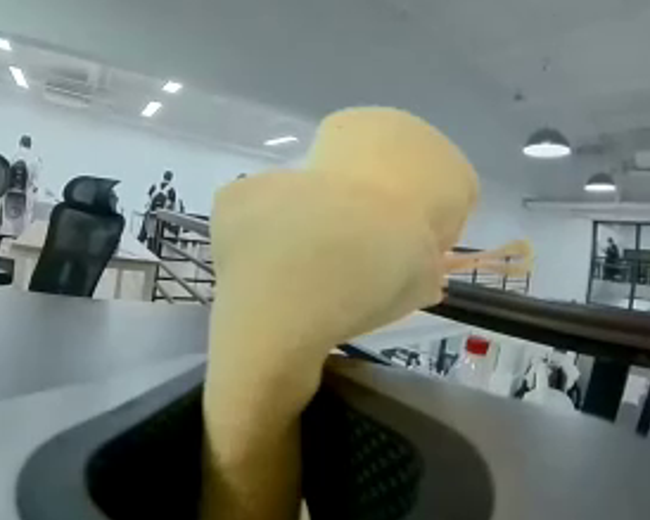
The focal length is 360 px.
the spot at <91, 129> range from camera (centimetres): 478.1
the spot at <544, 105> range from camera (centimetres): 463.1
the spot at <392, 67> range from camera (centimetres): 372.0
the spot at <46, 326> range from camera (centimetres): 70.9
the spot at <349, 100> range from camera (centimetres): 360.3
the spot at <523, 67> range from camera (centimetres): 385.8
